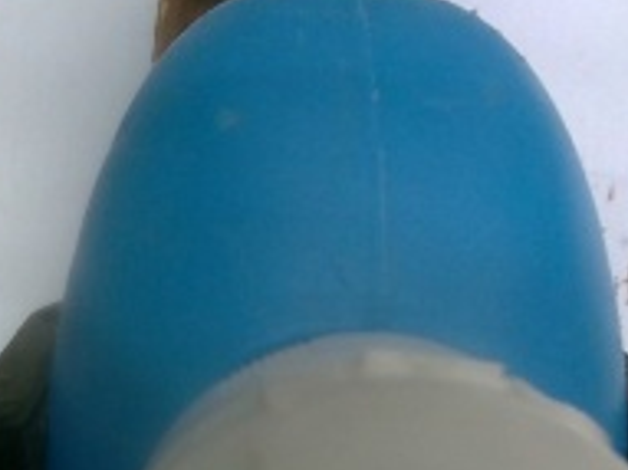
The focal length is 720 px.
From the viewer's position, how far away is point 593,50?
0.465 meters

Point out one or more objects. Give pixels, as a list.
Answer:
- bottle (337, 202)

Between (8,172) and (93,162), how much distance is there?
5.4 cm

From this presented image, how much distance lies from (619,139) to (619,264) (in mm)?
77

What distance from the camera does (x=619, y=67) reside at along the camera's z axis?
0.468 m

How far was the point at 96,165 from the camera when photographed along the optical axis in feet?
1.414

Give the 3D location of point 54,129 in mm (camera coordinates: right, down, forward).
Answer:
(-159, -65, 428)

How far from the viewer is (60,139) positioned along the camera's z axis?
1.406ft

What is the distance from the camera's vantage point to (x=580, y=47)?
464mm

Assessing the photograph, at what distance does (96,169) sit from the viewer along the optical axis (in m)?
0.431

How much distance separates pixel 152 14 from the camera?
43.3 cm

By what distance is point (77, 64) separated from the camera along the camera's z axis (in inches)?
16.87

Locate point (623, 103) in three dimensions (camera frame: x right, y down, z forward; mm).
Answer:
(186, -79, 469)
